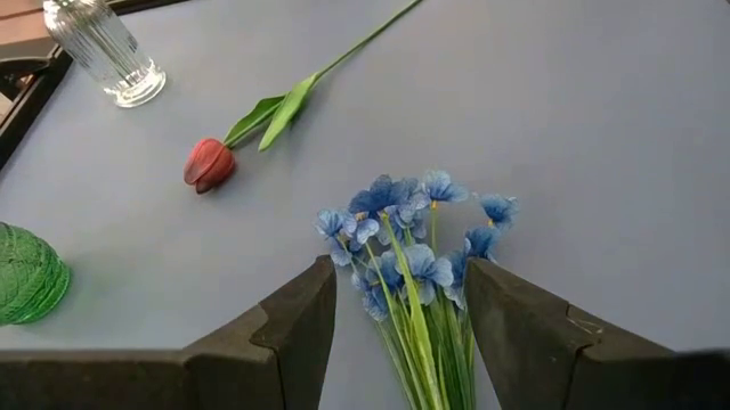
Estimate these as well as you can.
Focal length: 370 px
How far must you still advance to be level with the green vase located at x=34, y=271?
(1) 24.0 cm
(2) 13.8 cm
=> (2) 13.8 cm
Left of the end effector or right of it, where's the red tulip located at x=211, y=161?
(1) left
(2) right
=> (1) left
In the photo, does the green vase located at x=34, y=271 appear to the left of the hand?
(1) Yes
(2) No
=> (1) Yes
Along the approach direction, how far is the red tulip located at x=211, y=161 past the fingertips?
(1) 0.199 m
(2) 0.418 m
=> (1) 0.199 m
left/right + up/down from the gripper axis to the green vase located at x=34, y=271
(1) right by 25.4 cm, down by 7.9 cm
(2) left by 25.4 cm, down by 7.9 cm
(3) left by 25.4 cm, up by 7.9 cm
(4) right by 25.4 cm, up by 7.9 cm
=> (2) left by 25.4 cm, down by 7.9 cm
